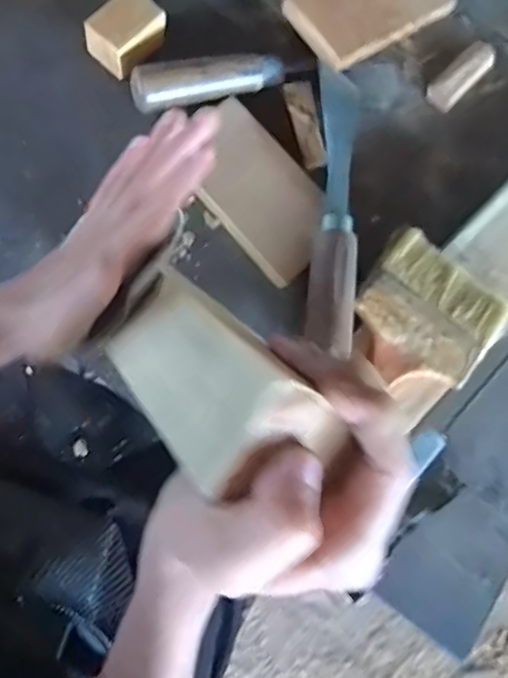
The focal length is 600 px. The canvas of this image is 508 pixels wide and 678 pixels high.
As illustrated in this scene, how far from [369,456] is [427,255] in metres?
0.254

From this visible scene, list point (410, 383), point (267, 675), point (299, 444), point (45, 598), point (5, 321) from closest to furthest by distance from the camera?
point (299, 444)
point (5, 321)
point (45, 598)
point (410, 383)
point (267, 675)

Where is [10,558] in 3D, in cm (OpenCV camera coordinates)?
(-12.8, 11.2, 31.7)

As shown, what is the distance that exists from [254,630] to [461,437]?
824 millimetres

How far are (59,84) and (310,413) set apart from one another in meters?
0.359

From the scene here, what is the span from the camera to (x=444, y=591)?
1.393ft

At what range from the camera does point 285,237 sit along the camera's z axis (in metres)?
0.425

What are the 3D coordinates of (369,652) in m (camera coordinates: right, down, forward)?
(0.192, 0.537, 1.172)

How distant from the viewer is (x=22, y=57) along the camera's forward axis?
0.428 meters

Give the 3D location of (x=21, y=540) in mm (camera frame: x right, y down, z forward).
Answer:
(-126, 107, 327)

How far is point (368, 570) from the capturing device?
0.697ft

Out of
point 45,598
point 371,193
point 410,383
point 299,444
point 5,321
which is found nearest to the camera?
point 299,444

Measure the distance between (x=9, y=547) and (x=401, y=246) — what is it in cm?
30.7

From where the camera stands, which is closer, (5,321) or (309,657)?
(5,321)

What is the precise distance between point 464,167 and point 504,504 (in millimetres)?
250

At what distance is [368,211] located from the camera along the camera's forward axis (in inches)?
18.13

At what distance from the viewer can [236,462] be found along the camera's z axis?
0.641 ft

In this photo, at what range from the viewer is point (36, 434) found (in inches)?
18.64

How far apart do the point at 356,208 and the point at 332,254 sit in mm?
76

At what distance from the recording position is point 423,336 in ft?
1.362

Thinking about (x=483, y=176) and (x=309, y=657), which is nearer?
(x=483, y=176)

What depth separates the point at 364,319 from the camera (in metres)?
0.410

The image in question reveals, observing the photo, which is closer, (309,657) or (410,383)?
(410,383)
